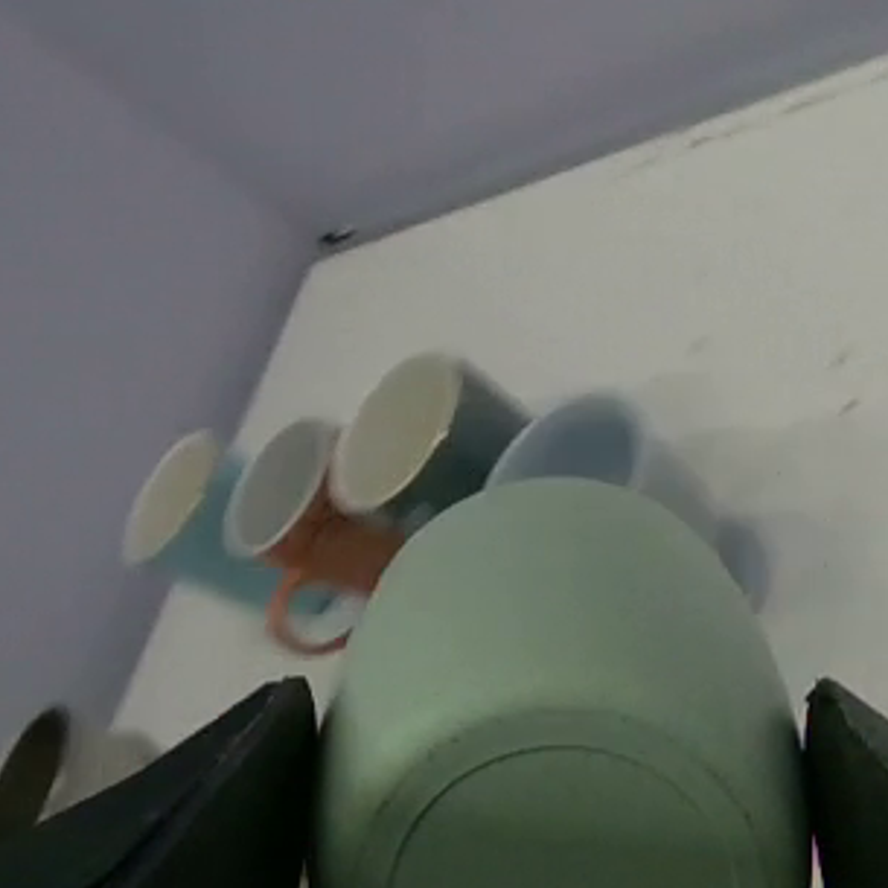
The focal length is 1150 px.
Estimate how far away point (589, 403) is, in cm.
46.2
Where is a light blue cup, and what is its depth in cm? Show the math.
Position in the image: (173, 534)
Edge pixels: (192, 583), (235, 459)
Apparent span = sqrt((235 - 192)^2 + (583 - 459)^2) = 131 px
Actual span ≈ 7.5 cm
Distance from the camera = focal length * actual span / apparent span = 1150 * 7.5 / 131 = 65.8 cm
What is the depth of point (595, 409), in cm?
45.8
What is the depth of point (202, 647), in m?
0.776
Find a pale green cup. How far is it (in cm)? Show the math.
Position in the image: (560, 848)
Edge pixels: (318, 806), (802, 806)
Apparent span = 802 - 318 = 484 px
Actual span ≈ 5.2 cm
Distance from the camera = focal length * actual span / apparent span = 1150 * 5.2 / 484 = 12.4 cm
